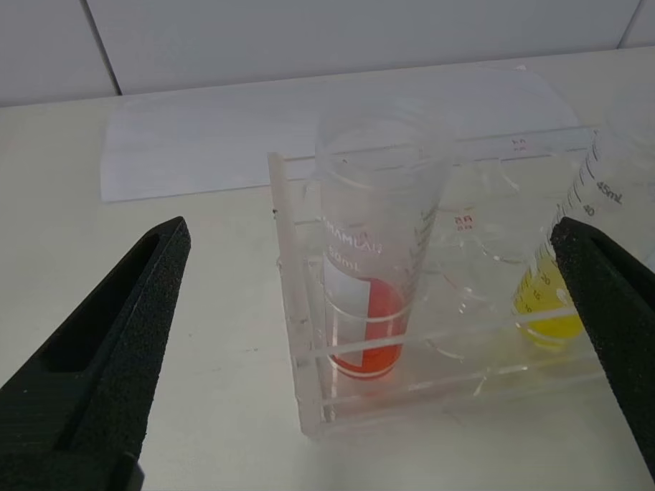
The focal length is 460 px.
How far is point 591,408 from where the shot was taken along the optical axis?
189mm

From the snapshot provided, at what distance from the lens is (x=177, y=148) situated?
290 mm

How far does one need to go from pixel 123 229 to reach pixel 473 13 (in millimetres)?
290

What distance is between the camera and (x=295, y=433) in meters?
0.185

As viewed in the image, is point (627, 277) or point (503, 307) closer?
point (627, 277)

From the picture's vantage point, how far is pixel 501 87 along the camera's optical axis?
0.335 m

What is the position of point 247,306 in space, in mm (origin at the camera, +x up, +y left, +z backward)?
(-29, 38, -222)

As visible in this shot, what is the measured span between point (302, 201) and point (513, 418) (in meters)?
0.153

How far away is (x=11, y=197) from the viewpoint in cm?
27.0

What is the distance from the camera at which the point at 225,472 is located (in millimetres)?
175

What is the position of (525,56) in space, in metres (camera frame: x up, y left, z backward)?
(0.158, -0.165, -0.381)

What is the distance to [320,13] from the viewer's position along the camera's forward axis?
0.324 meters

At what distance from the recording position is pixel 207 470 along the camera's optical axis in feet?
0.576

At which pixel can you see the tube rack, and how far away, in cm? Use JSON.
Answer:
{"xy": [308, 336], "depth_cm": 20.5}

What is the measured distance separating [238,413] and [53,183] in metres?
0.187

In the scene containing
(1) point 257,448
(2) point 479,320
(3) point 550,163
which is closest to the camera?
(1) point 257,448

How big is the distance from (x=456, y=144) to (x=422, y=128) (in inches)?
0.96

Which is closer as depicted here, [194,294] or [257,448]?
[257,448]
